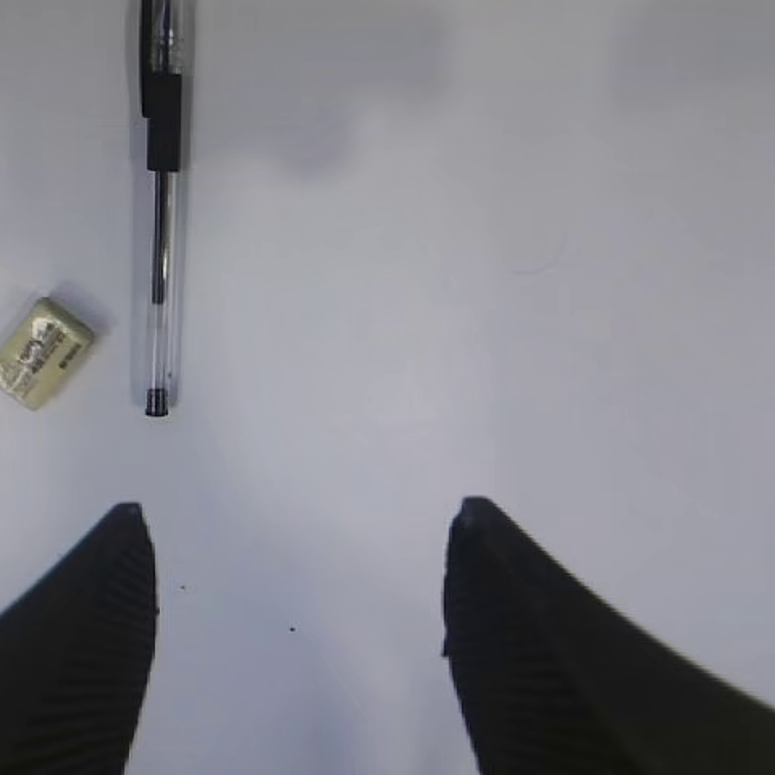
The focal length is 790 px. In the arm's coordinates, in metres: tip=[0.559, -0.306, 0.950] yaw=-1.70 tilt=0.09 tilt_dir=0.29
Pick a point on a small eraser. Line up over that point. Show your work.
Small eraser: pixel (44, 354)
Where the gripper would land: (304, 277)
Gap right in the image ≈ -0.087 m
Gap up in the image ≈ -0.023 m
Image right, in the arm's axes = (cos(yaw), sin(yaw)) = (cos(-1.70), sin(-1.70)) = (-0.129, -0.992)
Image up, in the arm's axes = (-sin(yaw), cos(yaw)) = (0.992, -0.129)
Move = gap right × image right + gap up × image up = -0.087 × (-0.129, -0.992) + (-0.023) × (0.992, -0.129) = (-0.012, 0.089) m
New position = tip + move = (0.559, -0.306) + (-0.012, 0.089) = (0.547, -0.217) m
Length of the move = √((-0.012)² + 0.089²) = 0.090 m
Lined up before moving (within 0.02 m)? 0.090 ≥ 0.02, so no
